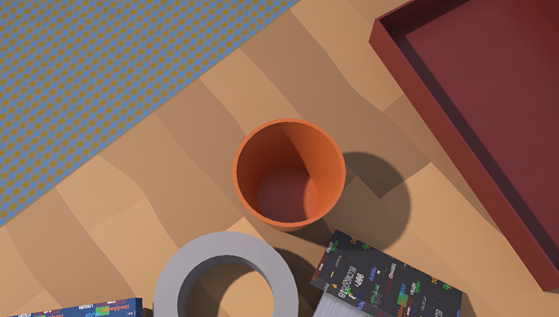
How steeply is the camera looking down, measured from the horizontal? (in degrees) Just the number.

72

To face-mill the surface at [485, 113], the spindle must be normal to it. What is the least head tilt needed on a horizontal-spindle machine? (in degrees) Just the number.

90

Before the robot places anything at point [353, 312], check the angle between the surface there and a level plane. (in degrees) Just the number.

0

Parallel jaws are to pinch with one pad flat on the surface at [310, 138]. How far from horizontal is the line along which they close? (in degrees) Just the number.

9

